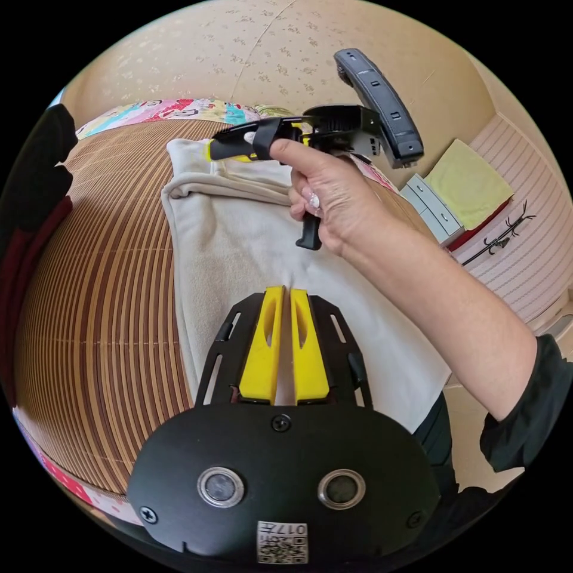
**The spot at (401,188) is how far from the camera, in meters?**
around 1.798m

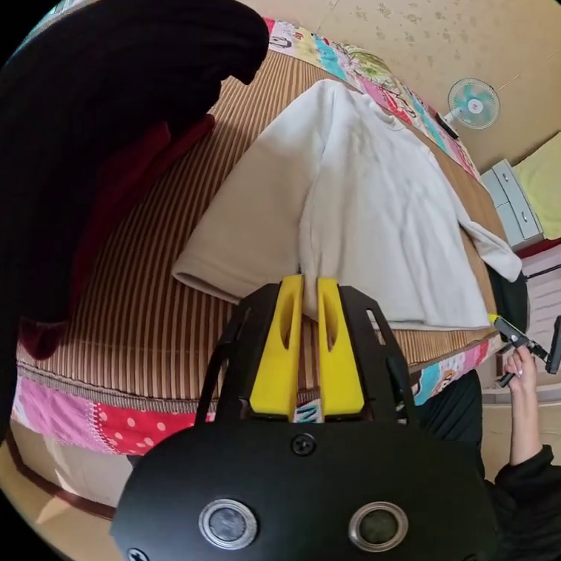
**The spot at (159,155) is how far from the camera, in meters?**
around 0.200m

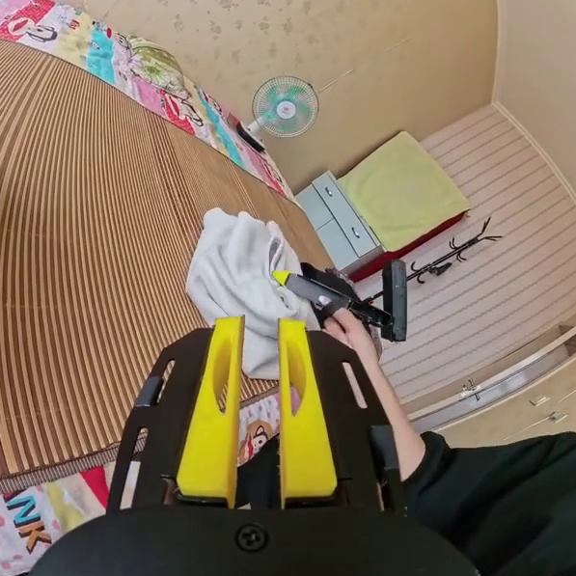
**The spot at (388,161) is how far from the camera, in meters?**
around 2.569m

